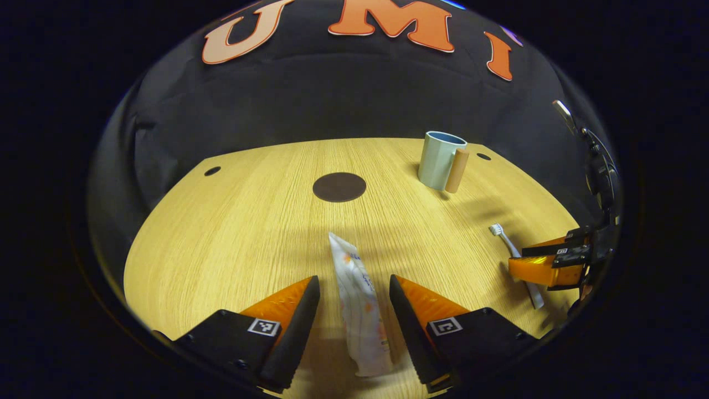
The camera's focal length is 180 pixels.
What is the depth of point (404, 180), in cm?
34.3
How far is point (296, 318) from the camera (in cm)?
8.4
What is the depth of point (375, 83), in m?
0.388
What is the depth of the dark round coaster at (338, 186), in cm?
33.0
